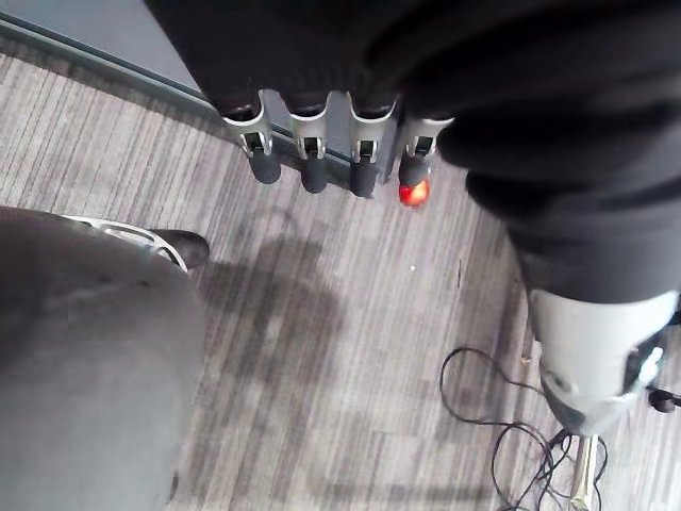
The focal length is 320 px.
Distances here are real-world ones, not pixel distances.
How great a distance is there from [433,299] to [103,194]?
622mm

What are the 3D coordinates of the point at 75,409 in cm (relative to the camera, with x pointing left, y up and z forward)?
(9.0, -4.7, 10.5)

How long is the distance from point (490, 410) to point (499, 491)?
19.3 centimetres

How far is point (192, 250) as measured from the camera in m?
0.512

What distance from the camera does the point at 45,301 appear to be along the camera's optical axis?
10.9cm

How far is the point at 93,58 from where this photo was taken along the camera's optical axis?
41.8cm

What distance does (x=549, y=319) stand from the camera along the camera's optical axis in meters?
0.090

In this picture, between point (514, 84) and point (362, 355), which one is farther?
point (362, 355)

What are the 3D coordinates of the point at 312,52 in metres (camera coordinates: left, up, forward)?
(0.008, 0.045, 0.068)

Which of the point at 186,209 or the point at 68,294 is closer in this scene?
the point at 68,294

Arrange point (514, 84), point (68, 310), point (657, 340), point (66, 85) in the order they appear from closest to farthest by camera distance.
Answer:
1. point (514, 84)
2. point (657, 340)
3. point (68, 310)
4. point (66, 85)

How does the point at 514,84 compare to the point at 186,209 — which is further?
the point at 186,209

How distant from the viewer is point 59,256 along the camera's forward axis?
0.414 ft

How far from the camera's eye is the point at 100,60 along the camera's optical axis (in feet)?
1.376

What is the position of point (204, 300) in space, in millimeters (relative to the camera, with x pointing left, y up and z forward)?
(250, -62, 556)

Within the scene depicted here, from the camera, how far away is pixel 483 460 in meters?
0.738

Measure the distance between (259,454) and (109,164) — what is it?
54.3 cm

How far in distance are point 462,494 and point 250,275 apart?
66.4 cm

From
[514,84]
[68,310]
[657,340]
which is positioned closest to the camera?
[514,84]

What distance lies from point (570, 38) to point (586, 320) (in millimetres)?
66

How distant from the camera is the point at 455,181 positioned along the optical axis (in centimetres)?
72.4

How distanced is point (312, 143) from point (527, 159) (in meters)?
0.103

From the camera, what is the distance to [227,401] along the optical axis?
0.566 metres
